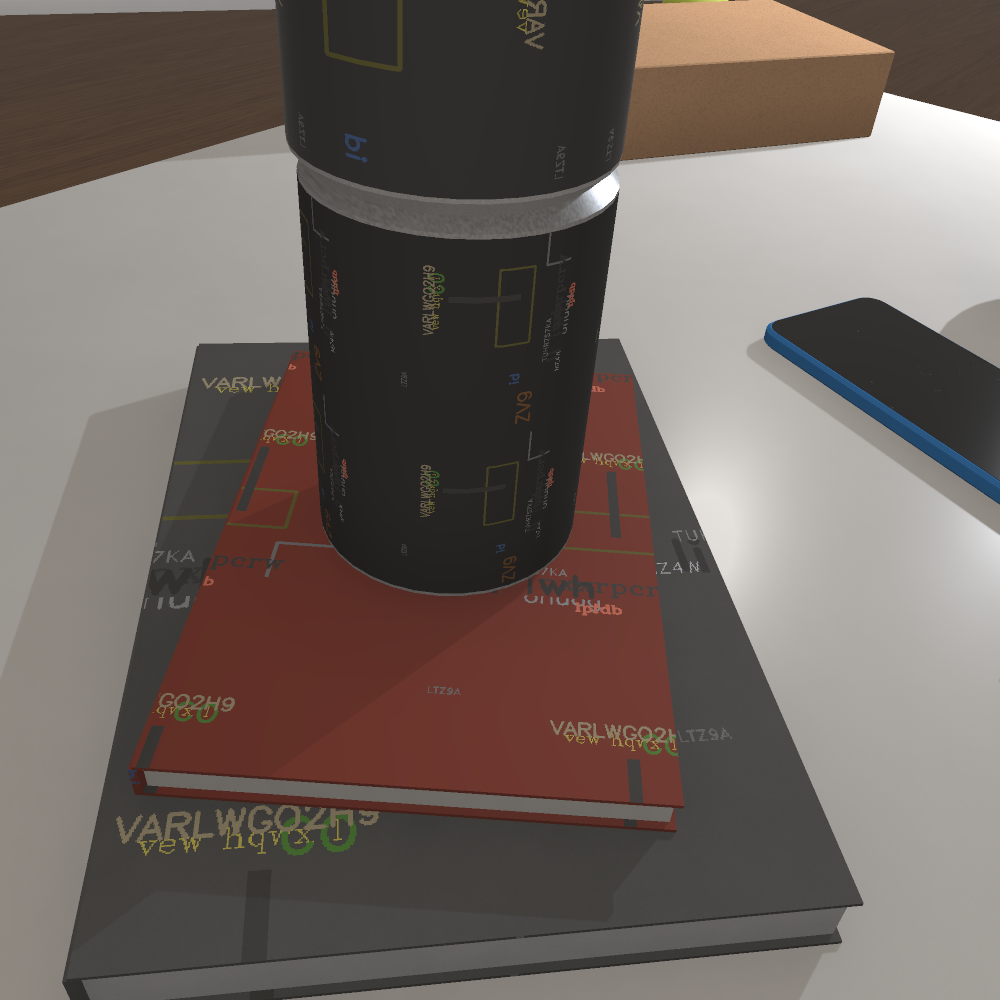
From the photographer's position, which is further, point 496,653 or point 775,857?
point 496,653

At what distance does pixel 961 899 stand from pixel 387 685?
0.149 meters

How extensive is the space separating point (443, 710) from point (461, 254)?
0.108m

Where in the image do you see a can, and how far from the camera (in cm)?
(451, 381), 22.1 cm

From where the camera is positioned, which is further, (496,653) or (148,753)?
(496,653)

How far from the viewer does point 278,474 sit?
0.306m

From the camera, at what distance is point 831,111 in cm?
65.4

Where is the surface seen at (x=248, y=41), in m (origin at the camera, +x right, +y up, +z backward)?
(-0.769, 1.402, -3.020)

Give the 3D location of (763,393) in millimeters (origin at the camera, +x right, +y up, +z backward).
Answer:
(110, 45, -413)

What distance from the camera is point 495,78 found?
17.7cm

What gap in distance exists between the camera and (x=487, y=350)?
217mm

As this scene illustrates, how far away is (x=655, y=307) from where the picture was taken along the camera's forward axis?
46.7 centimetres

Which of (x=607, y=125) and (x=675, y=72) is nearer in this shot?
(x=607, y=125)

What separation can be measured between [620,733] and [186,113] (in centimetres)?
261.2

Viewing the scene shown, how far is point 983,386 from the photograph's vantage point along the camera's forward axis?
41.2cm

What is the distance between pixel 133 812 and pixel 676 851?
124mm

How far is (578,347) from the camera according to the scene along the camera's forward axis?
0.763 ft

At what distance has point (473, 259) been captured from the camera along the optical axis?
0.665 feet
